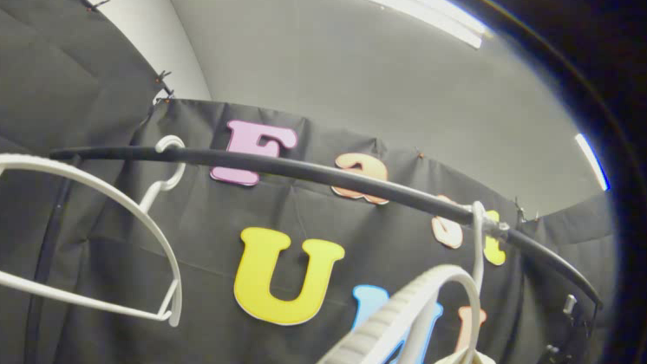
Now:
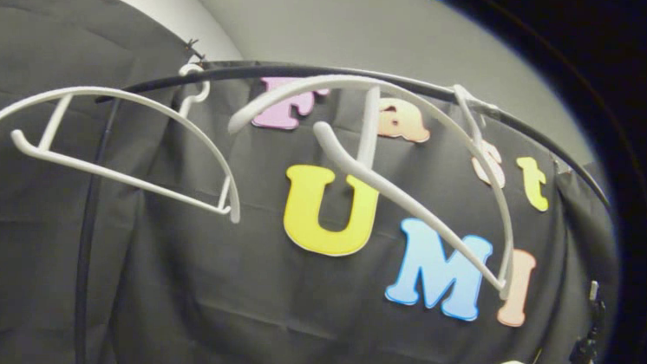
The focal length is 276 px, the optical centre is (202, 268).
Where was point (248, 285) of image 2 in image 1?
[193, 349]
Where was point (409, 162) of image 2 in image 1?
[368, 225]
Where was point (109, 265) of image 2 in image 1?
[51, 318]
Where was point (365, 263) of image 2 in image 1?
[314, 331]
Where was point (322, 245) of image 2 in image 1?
[272, 314]
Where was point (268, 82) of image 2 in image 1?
[234, 129]
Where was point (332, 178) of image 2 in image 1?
[288, 244]
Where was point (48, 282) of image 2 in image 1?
out of view
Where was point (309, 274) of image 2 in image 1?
[257, 341]
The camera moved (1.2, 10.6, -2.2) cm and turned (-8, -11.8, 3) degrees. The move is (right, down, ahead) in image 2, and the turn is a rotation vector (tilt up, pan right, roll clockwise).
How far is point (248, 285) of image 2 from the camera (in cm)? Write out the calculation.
Same point in image 1: (193, 349)
Lens distortion: too large to triangulate
Depth by eye ≈ 87.6 cm
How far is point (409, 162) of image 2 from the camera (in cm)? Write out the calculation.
Same point in image 1: (368, 225)
Lens distortion: too large to triangulate
Depth by eye ≈ 66.2 cm
